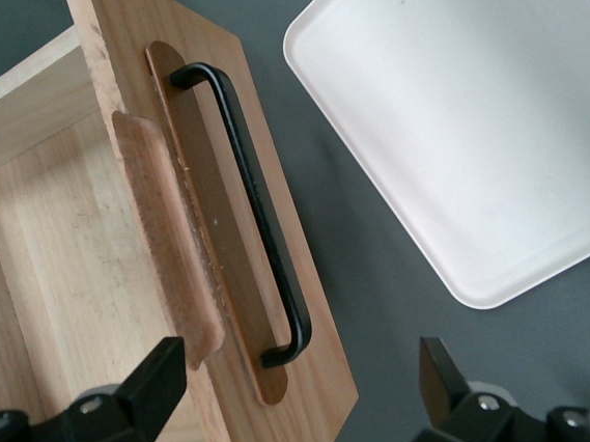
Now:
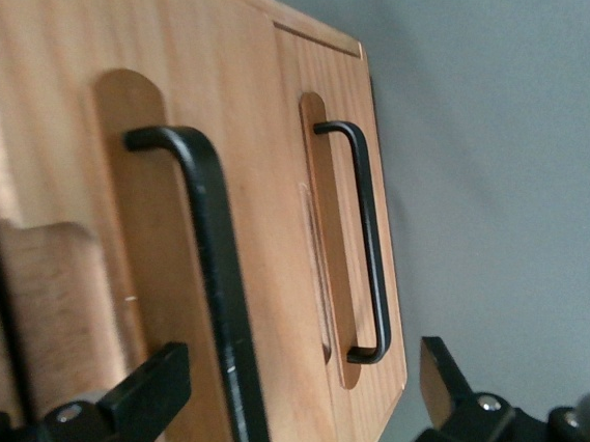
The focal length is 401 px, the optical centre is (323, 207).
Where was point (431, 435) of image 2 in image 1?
on the gripper
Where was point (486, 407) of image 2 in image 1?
on the gripper
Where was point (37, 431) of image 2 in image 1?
on the gripper
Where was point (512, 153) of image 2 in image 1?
hidden
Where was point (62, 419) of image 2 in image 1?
on the gripper
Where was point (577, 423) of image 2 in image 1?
on the gripper
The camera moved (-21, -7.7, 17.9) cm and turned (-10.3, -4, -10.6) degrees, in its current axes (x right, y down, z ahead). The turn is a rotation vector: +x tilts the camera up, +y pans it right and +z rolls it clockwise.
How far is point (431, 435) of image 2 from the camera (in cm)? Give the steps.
Same point in image 1: it moves with the camera, so can't triangulate
Estimated depth ~ 7.7 cm
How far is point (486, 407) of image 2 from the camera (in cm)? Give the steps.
Same point in image 1: it moves with the camera, so can't triangulate
Estimated depth ~ 9.2 cm
